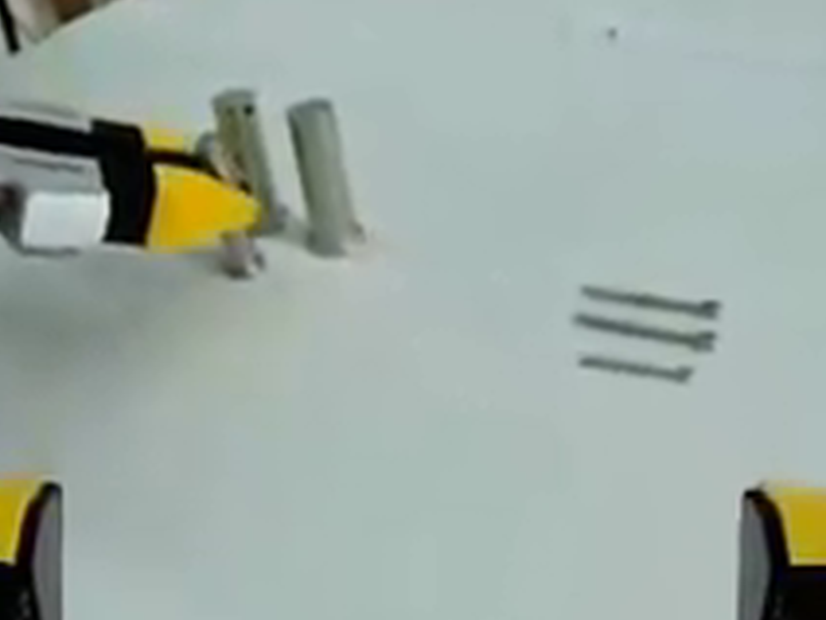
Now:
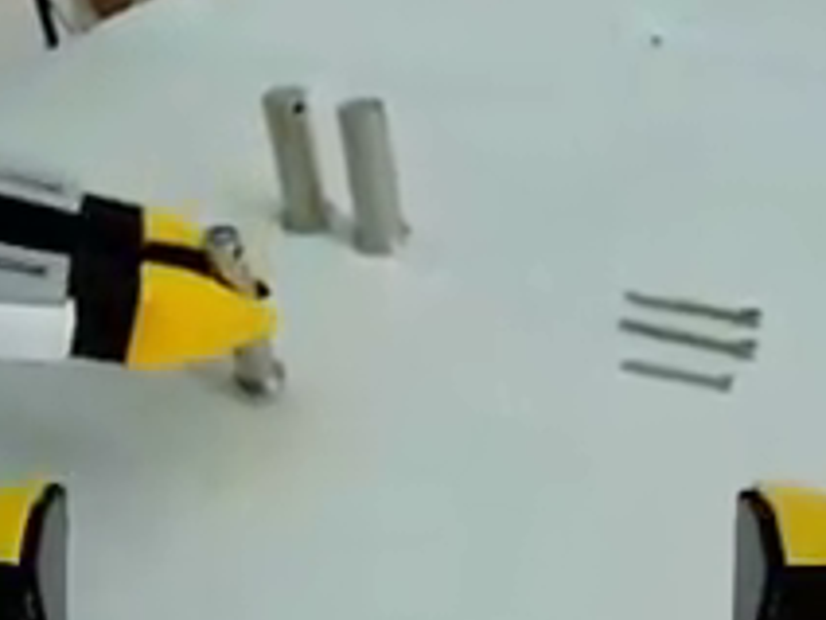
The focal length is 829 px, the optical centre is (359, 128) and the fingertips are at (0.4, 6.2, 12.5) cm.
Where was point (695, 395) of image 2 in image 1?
[653, 388]
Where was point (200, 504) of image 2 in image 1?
[178, 499]
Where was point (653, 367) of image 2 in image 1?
[611, 362]
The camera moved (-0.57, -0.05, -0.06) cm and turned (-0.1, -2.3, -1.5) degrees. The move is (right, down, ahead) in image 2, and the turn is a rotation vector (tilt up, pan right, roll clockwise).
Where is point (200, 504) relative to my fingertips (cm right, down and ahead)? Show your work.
In image 1: (178, 499)
Lens distortion: too large to triangulate
Estimated depth ≈ 23.7 cm
Right of the camera ≈ -5.0 cm
Down from the camera ≈ 11.8 cm
From the fingertips = (right, down, depth) - fingertips = (-5.0, 11.8, 23.7) - (0.4, 6.2, 12.5) = (-5.4, 5.6, 11.2) cm
If I closed now, would that point be between the fingertips? no
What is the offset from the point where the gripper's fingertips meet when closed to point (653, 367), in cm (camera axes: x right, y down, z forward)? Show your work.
In image 1: (611, 362)
Lens distortion: too large to triangulate
Estimated depth ≈ 26.0 cm
Right of the camera ≈ 10.0 cm
Down from the camera ≈ 8.1 cm
From the fingertips = (right, down, depth) - fingertips = (10.0, 8.1, 26.0) - (0.4, 6.2, 12.5) = (9.6, 1.9, 13.5) cm
If I closed now, would that point be between the fingertips? no
